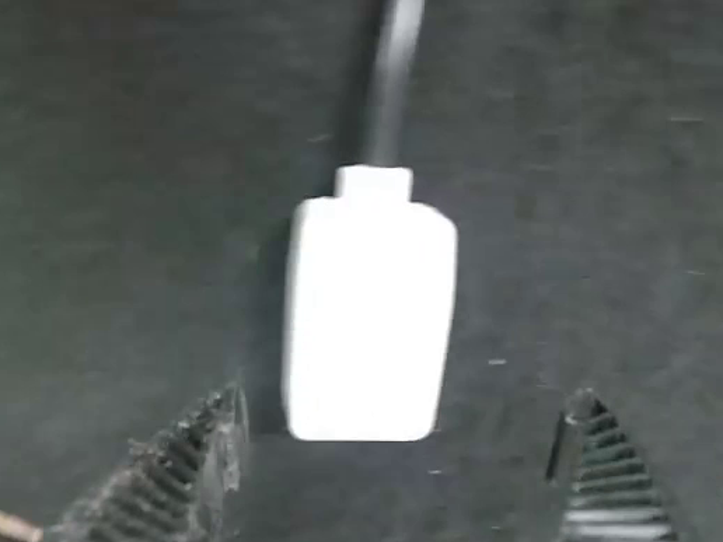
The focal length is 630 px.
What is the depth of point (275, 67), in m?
0.124
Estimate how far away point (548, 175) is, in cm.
14.0
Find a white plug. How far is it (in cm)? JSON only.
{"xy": [369, 315], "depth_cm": 12.7}
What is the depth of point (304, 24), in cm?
12.2
